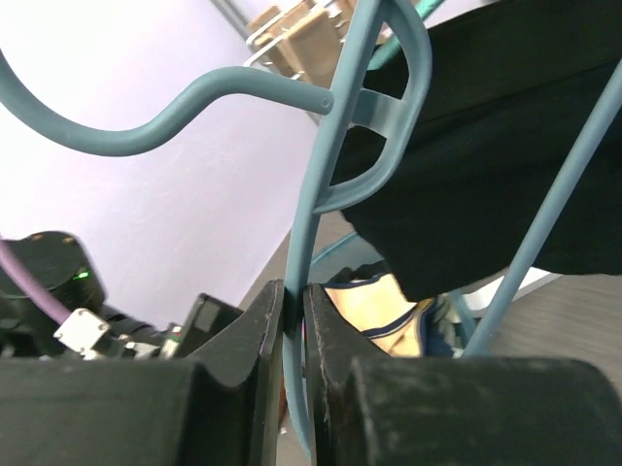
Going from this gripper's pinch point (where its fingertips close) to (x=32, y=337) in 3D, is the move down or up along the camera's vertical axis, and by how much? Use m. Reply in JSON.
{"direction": "down", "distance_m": 0.055}

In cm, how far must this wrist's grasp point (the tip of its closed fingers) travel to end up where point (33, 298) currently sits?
18.6

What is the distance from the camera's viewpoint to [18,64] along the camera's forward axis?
27.16 inches

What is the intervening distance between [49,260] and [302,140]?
0.845m

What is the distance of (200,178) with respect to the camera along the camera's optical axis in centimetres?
91.3

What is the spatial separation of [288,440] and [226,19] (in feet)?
2.706

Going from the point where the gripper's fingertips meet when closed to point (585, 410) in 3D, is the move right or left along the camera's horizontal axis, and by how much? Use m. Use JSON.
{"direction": "right", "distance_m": 0.027}

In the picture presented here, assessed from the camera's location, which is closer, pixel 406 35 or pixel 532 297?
pixel 406 35

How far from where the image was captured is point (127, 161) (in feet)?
2.683

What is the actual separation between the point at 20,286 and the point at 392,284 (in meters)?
0.443

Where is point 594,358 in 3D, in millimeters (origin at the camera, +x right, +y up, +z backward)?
(310, -138, -461)

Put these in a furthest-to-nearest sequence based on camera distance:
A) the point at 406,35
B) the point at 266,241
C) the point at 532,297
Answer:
the point at 266,241 > the point at 532,297 > the point at 406,35

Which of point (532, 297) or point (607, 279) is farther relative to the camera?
point (532, 297)

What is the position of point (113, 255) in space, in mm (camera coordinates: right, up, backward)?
(-396, -46, -829)

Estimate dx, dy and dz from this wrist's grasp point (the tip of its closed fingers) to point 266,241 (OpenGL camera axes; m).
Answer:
(-0.103, -0.001, -0.892)

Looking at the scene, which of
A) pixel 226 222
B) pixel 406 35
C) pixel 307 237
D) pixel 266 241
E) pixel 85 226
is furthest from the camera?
pixel 266 241

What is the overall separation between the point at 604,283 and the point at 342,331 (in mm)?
531

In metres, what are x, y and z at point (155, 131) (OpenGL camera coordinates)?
(-0.039, 0.025, -0.104)

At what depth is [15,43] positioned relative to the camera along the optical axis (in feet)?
2.237

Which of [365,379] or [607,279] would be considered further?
[607,279]

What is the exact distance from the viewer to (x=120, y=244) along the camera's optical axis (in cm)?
83.4

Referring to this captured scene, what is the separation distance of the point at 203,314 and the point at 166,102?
2.265 feet

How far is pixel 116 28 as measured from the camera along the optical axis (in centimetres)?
76.7

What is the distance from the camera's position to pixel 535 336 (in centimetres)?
51.5

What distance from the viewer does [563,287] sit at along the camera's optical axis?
1.730 ft

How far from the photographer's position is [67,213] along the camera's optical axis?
0.768 m

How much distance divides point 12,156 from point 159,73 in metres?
0.308
